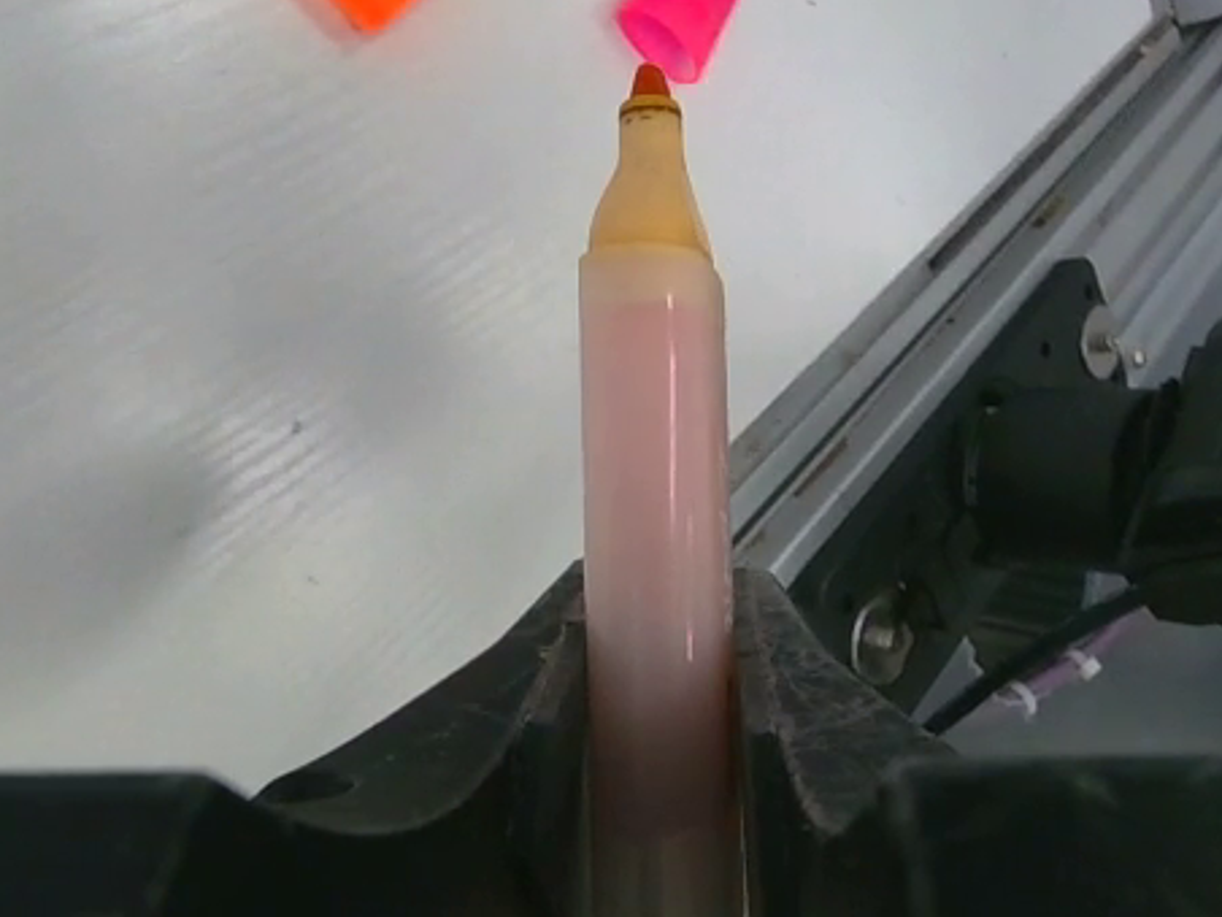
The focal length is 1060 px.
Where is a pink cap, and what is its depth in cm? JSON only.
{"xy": [674, 12], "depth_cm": 26.2}
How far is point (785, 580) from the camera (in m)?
0.312
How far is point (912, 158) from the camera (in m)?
0.353
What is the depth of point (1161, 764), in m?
0.035
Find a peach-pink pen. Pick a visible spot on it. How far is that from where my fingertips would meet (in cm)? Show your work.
Where the fingertips would meet: at (674, 582), depth ≈ 14.9 cm
Peach-pink pen: at (658, 539), depth ≈ 11.2 cm
Forward = object depth − fingertip depth = 11.2 − 14.9 = -3.7 cm
Right of the fingertips ≈ 0.0 cm
Down from the fingertips ≈ -0.9 cm
Straight-line distance = √(forward² + right² + down²) = √((-3.7)² + 0.0² + (-0.9)²) = 3.8 cm
